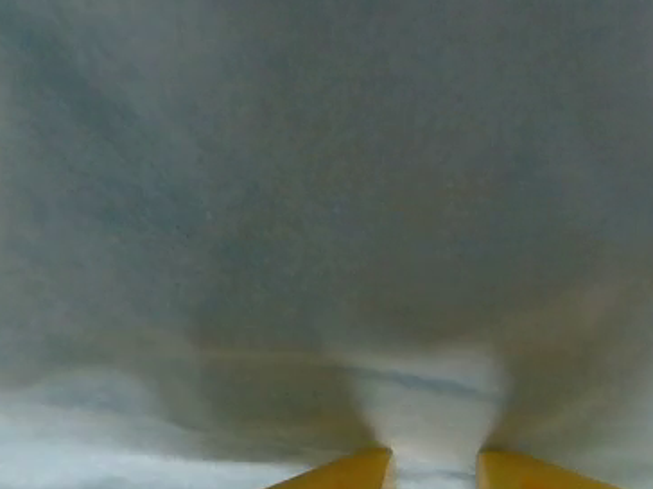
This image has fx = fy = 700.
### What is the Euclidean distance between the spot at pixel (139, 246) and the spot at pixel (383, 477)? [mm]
38 millimeters

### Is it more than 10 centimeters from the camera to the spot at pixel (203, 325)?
no

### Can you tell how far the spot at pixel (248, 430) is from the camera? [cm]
9.8 centimeters

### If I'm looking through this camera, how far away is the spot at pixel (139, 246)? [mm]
79 millimeters

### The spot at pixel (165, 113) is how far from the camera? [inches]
2.7 inches

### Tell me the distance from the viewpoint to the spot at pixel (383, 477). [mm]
83 millimeters

